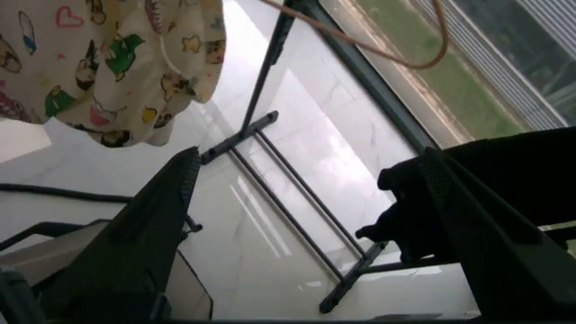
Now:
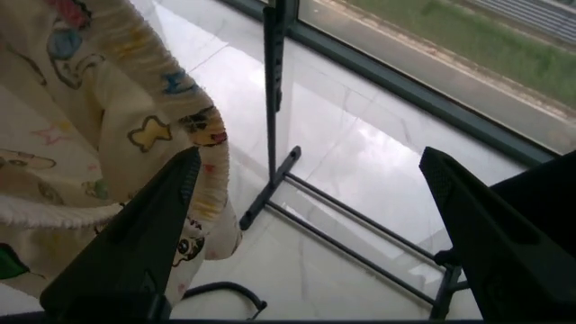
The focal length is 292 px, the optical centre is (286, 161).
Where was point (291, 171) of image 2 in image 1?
[262, 130]
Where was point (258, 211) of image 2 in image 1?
[221, 153]
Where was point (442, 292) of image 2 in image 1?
[352, 272]
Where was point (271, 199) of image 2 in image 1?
[236, 147]
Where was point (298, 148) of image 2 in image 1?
[276, 112]
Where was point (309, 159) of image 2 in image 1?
[282, 126]
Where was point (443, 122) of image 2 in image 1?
[405, 141]
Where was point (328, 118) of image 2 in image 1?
[312, 99]
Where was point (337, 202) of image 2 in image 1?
[293, 171]
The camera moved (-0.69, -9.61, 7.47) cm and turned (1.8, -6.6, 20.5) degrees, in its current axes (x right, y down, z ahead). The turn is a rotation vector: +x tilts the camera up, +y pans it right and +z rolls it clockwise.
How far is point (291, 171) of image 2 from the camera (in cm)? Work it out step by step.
Match in image 1: (262, 130)
Lens distortion: small
Without the rotation = (262, 130) rotated by (-1.8, 6.6, -20.5) degrees = (287, 144)
Parallax in y = 144 - 171 = -27 px
Pixels from centre = 144 - 161 = -17 px
Depth = (focal length · move down - pixels from centre · move ahead) / parallax = (292 · (-9.61) - (-17) · 7.47) / (-27) = (-2806.12 - (-126.99)) / (-27) = -2679.13 / (-27) = 99.2 cm
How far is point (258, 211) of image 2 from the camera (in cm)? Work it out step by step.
Match in image 1: (221, 153)
Lens distortion: small
Without the rotation = (221, 153) rotated by (-1.8, 6.6, -20.5) degrees = (258, 179)
Parallax in y = 179 - 211 = -32 px
Pixels from centre = 179 - 161 = 18 px
Depth = (focal length · move down - pixels from centre · move ahead) / parallax = (292 · (-9.61) - 18 · 7.47) / (-32) = (-2806.12 - 134.46) / (-32) = -2940.58 / (-32) = 91.9 cm
